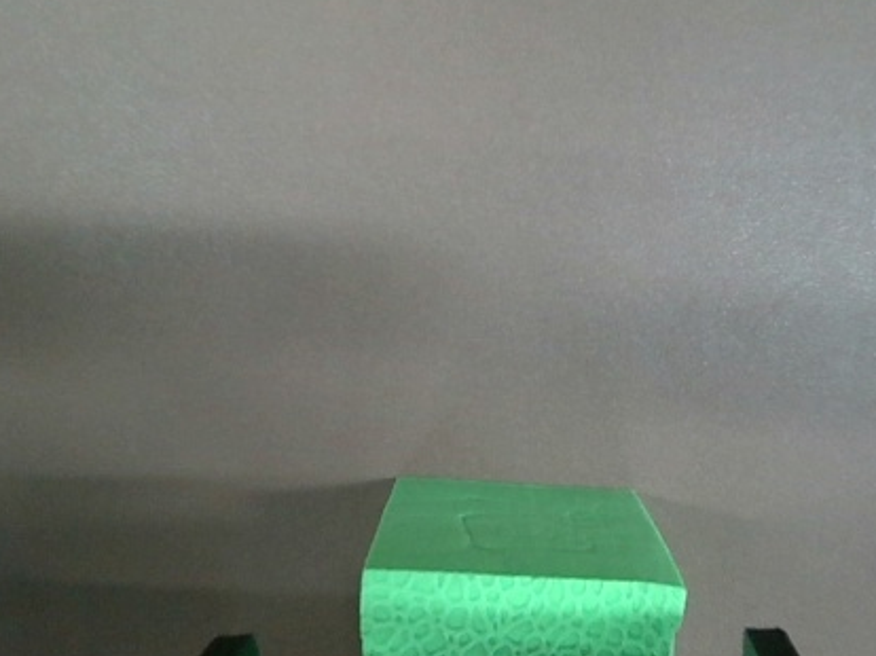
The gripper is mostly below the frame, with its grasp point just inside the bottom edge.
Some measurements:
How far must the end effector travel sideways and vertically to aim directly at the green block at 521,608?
Right: 0.4 centimetres, up: 1.6 centimetres
